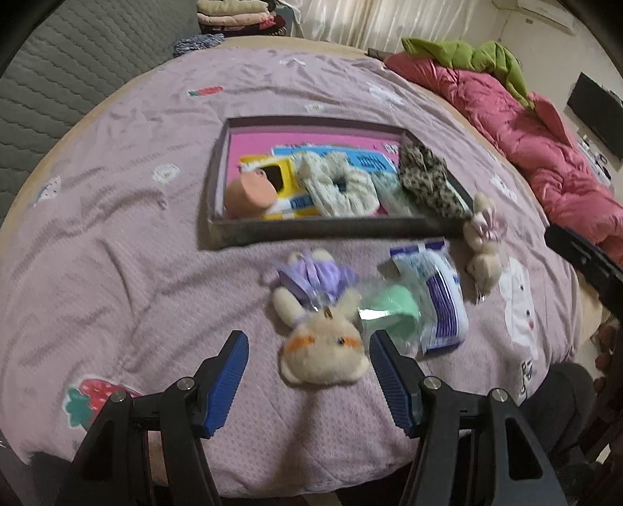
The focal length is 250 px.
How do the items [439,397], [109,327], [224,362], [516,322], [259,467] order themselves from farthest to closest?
[516,322]
[109,327]
[259,467]
[224,362]
[439,397]

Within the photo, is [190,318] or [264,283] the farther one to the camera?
[264,283]

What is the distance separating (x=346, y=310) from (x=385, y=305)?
0.091 feet

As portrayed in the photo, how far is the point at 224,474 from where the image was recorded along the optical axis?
0.108 m

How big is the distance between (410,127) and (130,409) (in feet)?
1.781

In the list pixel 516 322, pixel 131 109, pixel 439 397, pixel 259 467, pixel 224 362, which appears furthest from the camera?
pixel 131 109

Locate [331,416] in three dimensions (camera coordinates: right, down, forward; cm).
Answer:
(1.4, 11.2, 14.2)

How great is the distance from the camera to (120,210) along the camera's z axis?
21.2cm

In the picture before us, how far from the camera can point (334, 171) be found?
0.251 metres

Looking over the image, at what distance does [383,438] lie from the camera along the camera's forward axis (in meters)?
0.138

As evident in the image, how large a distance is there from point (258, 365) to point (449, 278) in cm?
17.0

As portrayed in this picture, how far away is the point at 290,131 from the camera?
0.342 m

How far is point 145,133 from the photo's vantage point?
0.961ft

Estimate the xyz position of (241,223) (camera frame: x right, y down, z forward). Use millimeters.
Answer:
(-53, -23, 183)

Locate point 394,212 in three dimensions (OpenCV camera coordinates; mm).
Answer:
(84, -42, 237)

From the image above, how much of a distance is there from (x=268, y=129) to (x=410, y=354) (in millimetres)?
342

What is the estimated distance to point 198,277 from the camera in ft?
0.575

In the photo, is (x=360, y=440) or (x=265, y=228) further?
(x=265, y=228)

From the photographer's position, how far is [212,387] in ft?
0.230

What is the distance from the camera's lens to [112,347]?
5.26 inches

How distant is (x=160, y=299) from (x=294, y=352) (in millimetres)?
112

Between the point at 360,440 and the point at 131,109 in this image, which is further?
the point at 131,109

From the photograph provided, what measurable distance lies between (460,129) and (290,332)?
66.9cm
